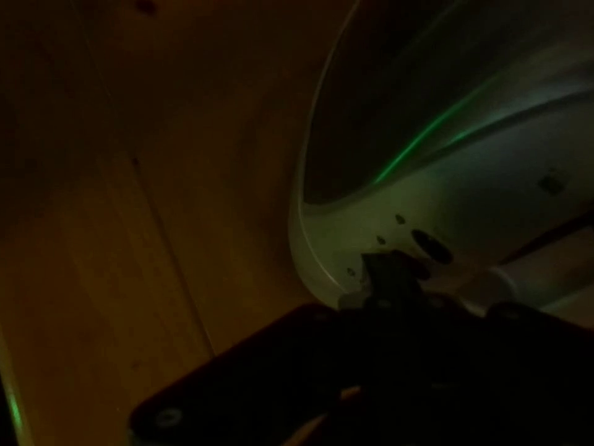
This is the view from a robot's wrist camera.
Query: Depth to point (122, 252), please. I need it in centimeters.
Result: About 23.0 centimeters
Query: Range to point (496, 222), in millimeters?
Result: About 137 millimeters
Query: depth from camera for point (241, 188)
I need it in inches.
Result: About 10.3 inches
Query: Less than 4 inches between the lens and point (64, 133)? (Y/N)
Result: N
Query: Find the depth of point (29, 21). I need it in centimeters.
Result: About 27.1 centimeters
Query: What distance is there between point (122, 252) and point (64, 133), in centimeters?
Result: About 7.6 centimeters
